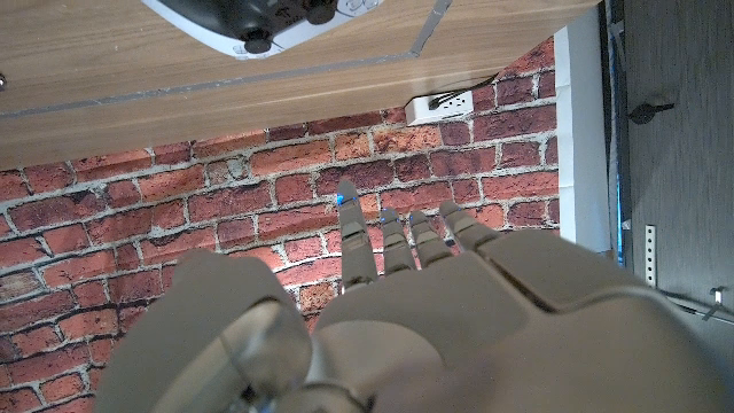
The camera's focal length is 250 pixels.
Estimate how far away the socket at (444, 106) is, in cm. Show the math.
Actual span ≈ 14.5 cm
Edge pixels: (406, 113), (472, 102)
Span in the image = sqrt((472 - 406)^2 + (113 - 102)^2) = 67 px
Distance from the camera = focal length * actual span / span in the image = 250 * 14.5 / 67 = 54.1 cm
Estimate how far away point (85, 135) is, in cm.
44.4
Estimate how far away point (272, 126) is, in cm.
58.8
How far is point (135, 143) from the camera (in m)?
0.540
